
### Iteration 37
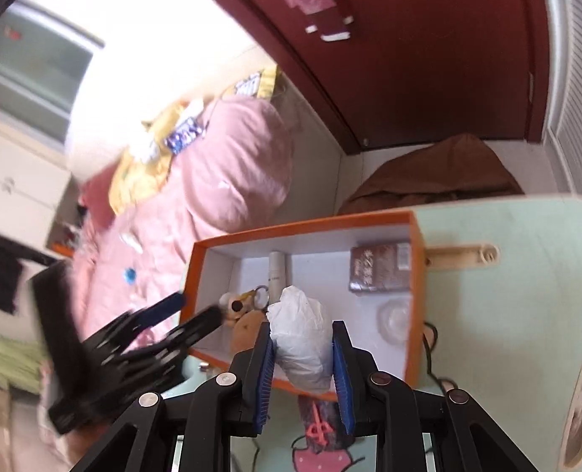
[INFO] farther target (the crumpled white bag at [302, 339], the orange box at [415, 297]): The orange box.
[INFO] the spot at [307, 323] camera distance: 4 inches.
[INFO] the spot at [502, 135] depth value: 25 inches.
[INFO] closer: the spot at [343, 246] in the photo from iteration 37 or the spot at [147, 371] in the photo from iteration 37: The spot at [147, 371] in the photo from iteration 37.

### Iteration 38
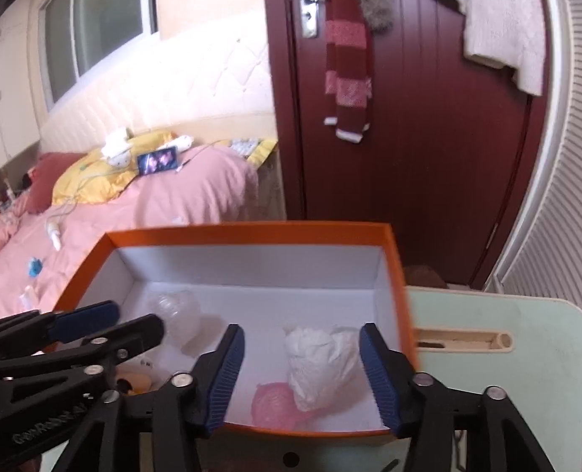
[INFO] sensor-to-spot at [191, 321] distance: 7 inches.
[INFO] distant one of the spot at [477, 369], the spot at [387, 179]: The spot at [387, 179].
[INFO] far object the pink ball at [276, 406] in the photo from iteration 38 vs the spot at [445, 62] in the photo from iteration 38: The spot at [445, 62] in the photo from iteration 38.

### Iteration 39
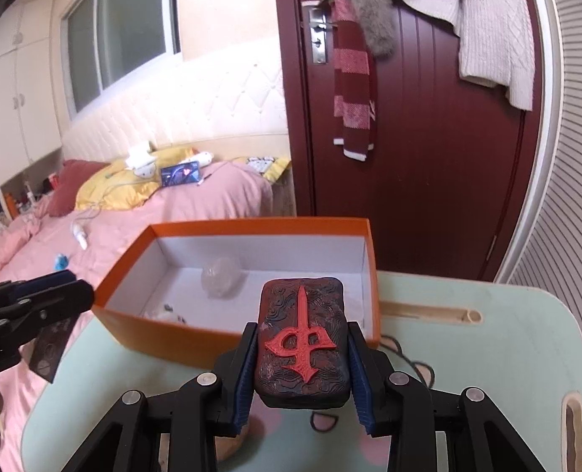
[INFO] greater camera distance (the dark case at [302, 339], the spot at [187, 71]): The spot at [187, 71].
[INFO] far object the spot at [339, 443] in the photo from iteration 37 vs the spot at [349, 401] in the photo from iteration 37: The spot at [339, 443] in the photo from iteration 37.
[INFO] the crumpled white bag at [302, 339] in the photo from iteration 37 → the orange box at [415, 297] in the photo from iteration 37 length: 3 inches.
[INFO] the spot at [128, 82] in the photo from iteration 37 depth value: 29 inches.
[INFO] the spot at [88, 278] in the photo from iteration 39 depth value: 18 inches.
